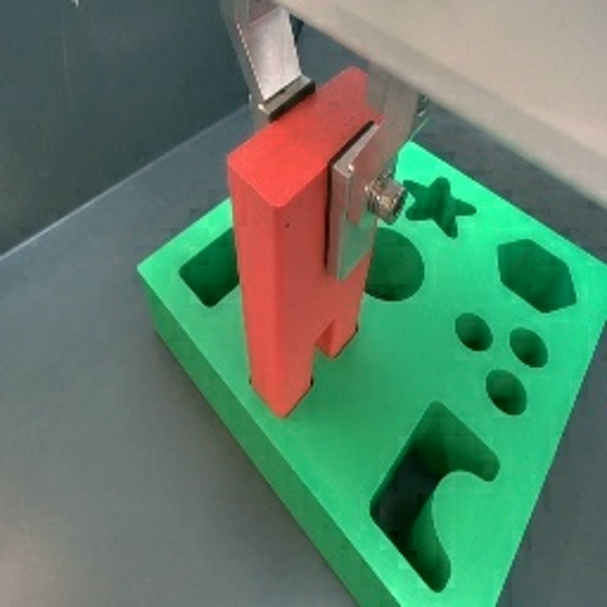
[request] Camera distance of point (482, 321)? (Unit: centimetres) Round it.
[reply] roughly 23 cm
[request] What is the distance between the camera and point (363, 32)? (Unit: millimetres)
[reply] roughly 82 mm
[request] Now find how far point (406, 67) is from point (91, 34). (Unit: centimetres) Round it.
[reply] roughly 32 cm
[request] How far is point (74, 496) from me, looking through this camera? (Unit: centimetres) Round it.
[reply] roughly 21 cm
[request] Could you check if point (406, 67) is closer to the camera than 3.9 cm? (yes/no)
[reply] no
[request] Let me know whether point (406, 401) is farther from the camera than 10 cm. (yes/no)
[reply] yes
